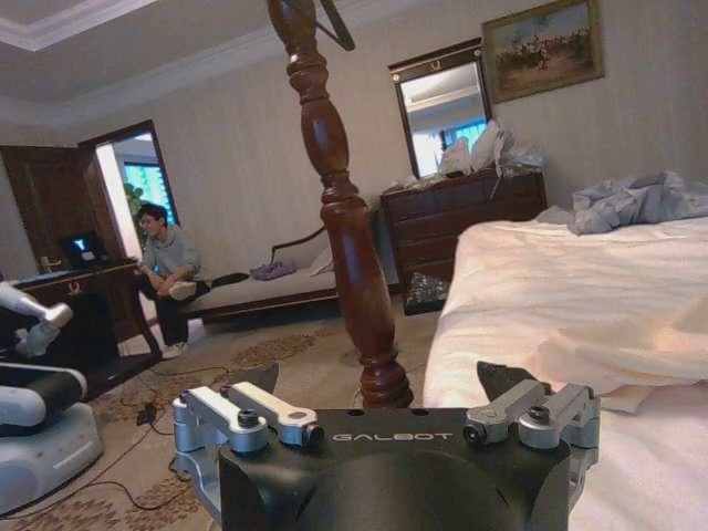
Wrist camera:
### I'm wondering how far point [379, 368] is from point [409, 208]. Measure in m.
About 2.441 meters

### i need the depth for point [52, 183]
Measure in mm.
About 3876 millimeters

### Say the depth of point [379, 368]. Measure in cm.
About 83.2 centimeters

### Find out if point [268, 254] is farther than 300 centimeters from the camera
Yes

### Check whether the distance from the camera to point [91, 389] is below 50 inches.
No

